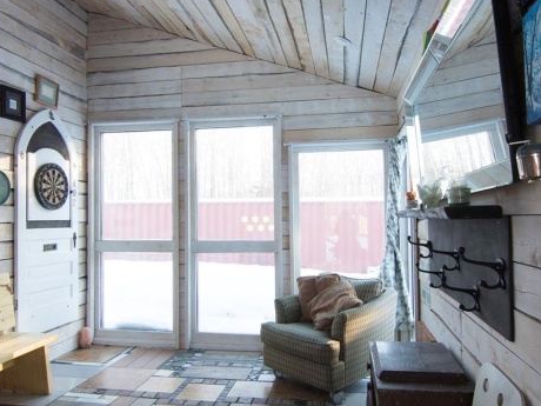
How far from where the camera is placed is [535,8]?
3.48ft

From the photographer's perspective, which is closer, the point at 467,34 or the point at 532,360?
the point at 532,360

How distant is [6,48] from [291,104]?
97.1 inches

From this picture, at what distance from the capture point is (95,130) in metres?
4.56

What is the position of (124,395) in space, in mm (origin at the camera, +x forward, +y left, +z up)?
(3180, 1086, -1434)

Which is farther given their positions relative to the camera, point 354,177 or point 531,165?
point 354,177

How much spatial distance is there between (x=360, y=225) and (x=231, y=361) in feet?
5.73

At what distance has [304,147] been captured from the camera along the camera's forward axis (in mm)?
4209

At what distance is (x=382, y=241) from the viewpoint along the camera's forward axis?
406 cm

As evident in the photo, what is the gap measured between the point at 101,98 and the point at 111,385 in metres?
2.84

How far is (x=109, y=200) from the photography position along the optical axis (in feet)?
14.9

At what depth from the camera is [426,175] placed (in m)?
2.17

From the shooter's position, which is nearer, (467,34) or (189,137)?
(467,34)

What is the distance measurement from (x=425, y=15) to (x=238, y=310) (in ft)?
10.1

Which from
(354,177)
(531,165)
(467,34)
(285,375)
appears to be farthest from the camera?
(354,177)

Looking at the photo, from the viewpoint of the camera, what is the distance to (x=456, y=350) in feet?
6.74

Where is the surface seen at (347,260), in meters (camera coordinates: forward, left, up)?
(4.11, -0.74, -0.56)

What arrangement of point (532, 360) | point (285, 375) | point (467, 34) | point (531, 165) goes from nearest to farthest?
point (531, 165) < point (532, 360) < point (467, 34) < point (285, 375)

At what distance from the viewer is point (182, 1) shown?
355 centimetres

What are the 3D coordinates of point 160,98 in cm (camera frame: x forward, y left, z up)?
(446, 113, 107)

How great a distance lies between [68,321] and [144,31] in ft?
9.93

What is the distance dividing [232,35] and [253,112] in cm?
73

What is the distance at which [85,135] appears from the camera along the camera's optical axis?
453 centimetres
